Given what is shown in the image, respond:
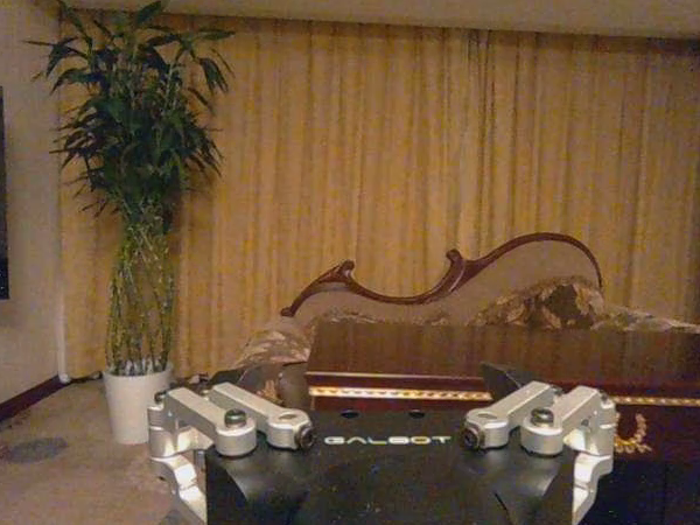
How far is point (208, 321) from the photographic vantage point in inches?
114.80

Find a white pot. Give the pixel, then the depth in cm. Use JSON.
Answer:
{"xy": [132, 400], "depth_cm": 215.2}

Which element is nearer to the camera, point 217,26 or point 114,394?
point 114,394

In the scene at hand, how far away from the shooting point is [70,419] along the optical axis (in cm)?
240.4

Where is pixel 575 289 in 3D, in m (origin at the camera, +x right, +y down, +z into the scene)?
(1.067, 0.129, 2.162)

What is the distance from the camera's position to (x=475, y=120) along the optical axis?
2.889 metres

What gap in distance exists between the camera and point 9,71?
7.799ft

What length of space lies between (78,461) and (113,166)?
1.331 meters

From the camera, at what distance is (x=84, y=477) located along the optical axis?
189.4cm

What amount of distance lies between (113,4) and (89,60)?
73.1 centimetres

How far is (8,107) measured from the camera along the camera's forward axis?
2.377 meters

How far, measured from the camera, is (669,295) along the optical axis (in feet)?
9.879

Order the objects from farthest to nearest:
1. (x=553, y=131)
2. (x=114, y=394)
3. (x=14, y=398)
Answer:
(x=553, y=131), (x=14, y=398), (x=114, y=394)

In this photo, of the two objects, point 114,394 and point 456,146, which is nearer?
point 114,394

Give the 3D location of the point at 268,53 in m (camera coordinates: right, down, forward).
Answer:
(-0.499, -1.289, 2.817)

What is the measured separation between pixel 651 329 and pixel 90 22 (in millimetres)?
3273

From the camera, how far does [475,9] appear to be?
8.207 feet

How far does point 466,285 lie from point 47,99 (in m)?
2.632
